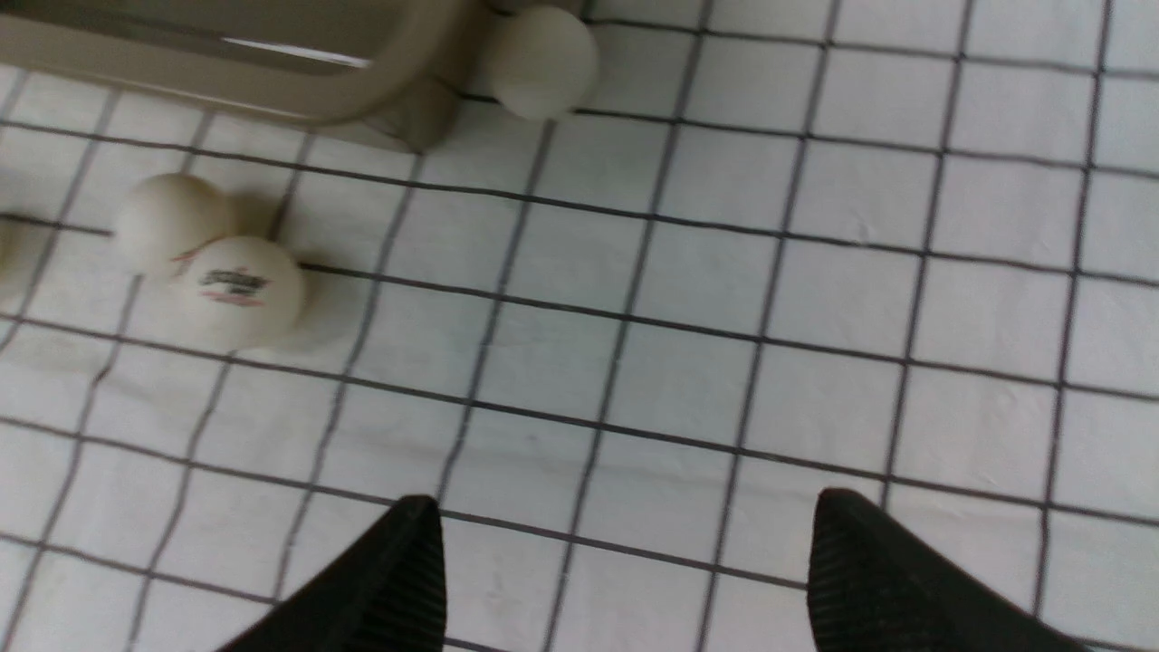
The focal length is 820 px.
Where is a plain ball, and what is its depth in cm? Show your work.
Pixel: (175, 215)
Endpoints: (122, 255), (215, 188)
Apparent size = √((215 − 122)² + (255 − 188)²) = 115 px
Physical size ≈ 4.3 cm
Distance = focal length × physical size ÷ apparent size = 820 × 4.3 ÷ 115 = 30.7 cm
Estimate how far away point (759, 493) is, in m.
0.28
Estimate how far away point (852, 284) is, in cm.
30.3
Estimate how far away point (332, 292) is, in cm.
32.4
